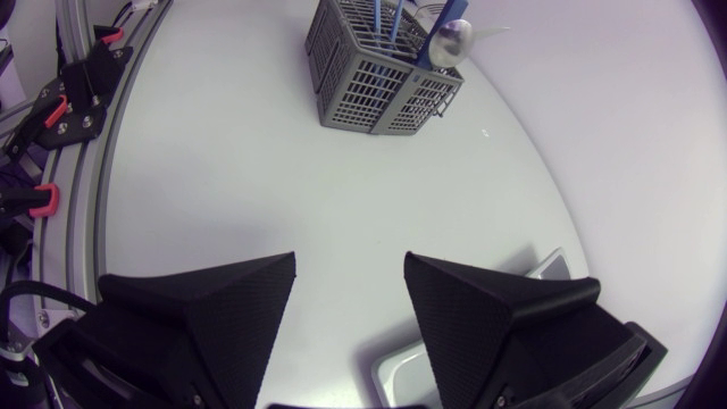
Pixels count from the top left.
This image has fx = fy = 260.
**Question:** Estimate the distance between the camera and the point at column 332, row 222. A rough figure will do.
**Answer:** ~25 centimetres

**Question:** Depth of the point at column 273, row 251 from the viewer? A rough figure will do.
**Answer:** ~22 centimetres

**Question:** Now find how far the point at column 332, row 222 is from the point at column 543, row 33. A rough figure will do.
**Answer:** ~78 centimetres

